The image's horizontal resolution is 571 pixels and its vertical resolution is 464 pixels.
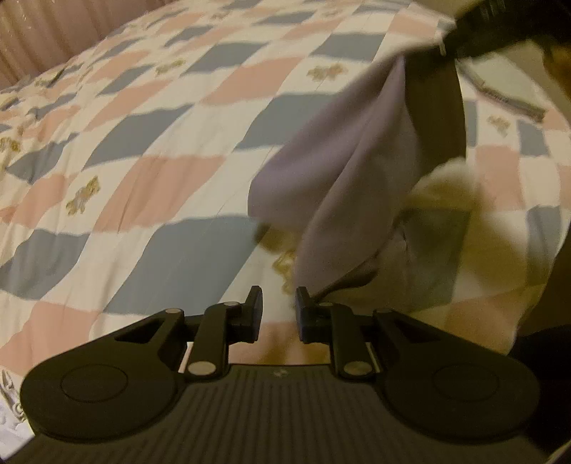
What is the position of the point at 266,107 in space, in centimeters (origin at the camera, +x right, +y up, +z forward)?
(-2.3, 19.9, 40.3)

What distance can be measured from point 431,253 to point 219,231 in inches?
9.77

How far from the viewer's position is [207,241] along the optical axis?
0.289 m

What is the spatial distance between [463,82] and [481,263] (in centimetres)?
43.5

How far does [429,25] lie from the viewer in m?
0.515

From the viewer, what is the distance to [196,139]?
379mm

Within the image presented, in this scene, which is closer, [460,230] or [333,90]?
[460,230]

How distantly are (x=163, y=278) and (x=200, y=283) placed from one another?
4.6cm

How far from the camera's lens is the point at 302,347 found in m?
0.239

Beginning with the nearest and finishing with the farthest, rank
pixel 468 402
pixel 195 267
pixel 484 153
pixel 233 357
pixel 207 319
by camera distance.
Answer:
pixel 468 402
pixel 207 319
pixel 233 357
pixel 195 267
pixel 484 153

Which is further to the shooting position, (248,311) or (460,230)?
(460,230)

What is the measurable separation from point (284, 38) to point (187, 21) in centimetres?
41.8

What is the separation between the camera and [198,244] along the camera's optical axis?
0.288 metres

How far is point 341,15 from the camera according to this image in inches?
21.65

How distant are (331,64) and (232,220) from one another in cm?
37.6

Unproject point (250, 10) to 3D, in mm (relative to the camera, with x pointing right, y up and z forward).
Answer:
(-99, 721, 655)

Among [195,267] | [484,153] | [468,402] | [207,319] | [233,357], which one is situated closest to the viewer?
[468,402]

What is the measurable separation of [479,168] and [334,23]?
1.688 ft

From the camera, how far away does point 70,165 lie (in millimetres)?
373

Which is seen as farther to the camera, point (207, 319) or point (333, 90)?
point (333, 90)

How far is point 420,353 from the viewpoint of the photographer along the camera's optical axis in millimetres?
61

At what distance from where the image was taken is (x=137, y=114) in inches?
16.23

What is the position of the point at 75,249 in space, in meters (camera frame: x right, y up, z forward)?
(-0.300, -0.030, 0.302)
